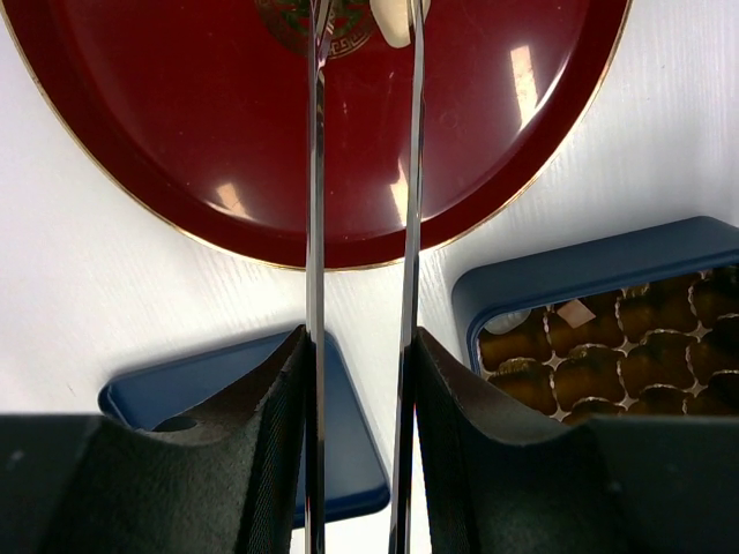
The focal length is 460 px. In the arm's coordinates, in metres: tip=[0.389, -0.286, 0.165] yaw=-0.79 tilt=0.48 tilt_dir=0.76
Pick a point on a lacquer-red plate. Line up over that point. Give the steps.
Lacquer-red plate: at (183, 92)
Where the gripper would land: (359, 219)
Gap right in the image ≈ -0.099 m
Gap up in the image ≈ 0.074 m
Image right, in the arm's axes = (cos(yaw), sin(yaw)) = (cos(-0.79), sin(-0.79)) = (0.704, -0.710)
Image up, in the arm's axes = (-sin(yaw), cos(yaw)) = (0.710, 0.704)
Move = gap right * image right + gap up * image up = -0.099 * (0.704, -0.710) + 0.074 * (0.710, 0.704) = (-0.017, 0.122) m
Target = tip + move = (0.389, -0.286) + (-0.017, 0.122) = (0.372, -0.164) m
Distance to move = sqrt((-0.017)^2 + 0.122^2) = 0.123 m
Lined up to begin with (within 0.02 m)? 0.123 >= 0.02, so no
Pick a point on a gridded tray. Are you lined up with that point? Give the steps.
Gridded tray: at (655, 352)
Where the gripper would land: (359, 219)
Gap right in the image ≈ 0.203 m
Gap up in the image ≈ -0.090 m
Image right, in the arm's axes = (cos(yaw), sin(yaw)) = (cos(-0.79), sin(-0.79)) = (0.704, -0.710)
Image up, in the arm's axes = (-sin(yaw), cos(yaw)) = (0.710, 0.704)
Move = gap right * image right + gap up * image up = 0.203 * (0.704, -0.710) + (-0.090) * (0.710, 0.704) = (0.079, -0.207) m
Target = tip + move = (0.389, -0.286) + (0.079, -0.207) = (0.468, -0.493) m
Distance to move = sqrt(0.079^2 + (-0.207)^2) = 0.222 m
Lined up (within 0.02 m)? 0.222 >= 0.02, so no
